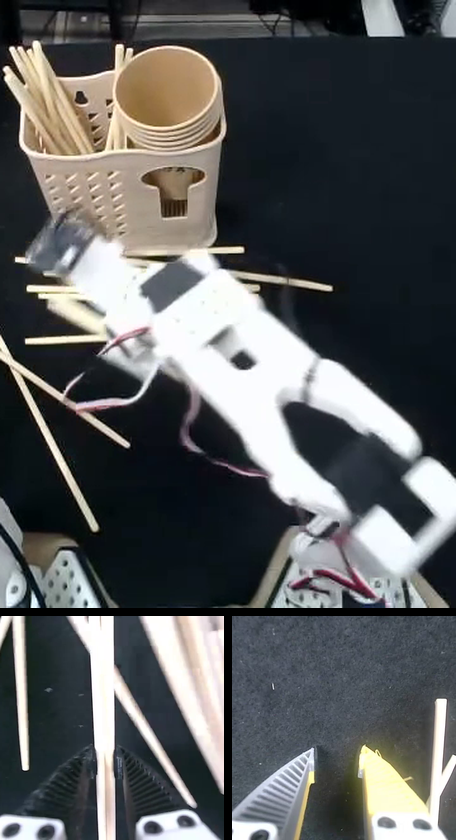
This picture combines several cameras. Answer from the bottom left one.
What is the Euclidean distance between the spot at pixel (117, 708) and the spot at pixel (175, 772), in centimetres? About 7.4cm, straight-line.
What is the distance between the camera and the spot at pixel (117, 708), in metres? Around 0.163m.
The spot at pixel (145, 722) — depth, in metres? That's 0.167m.
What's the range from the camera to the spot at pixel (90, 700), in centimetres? 16.1cm or so.
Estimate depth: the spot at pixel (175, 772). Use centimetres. 17.8cm from the camera.
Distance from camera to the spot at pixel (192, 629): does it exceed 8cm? Yes.
